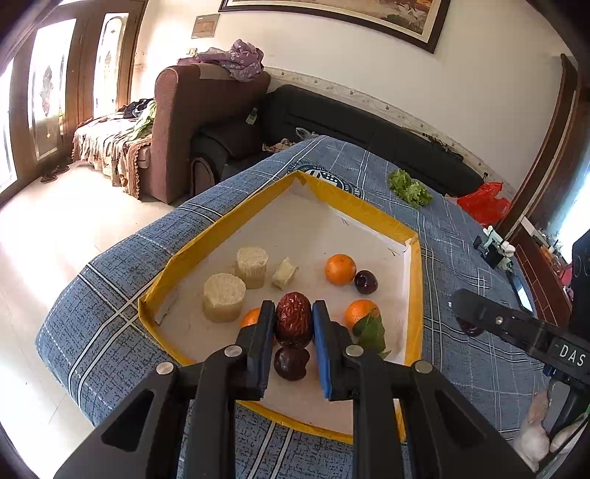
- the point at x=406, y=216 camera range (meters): 0.453
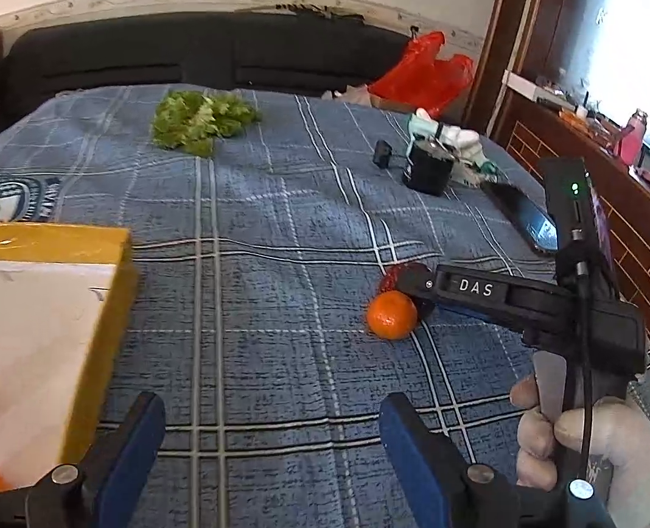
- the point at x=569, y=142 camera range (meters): 0.958
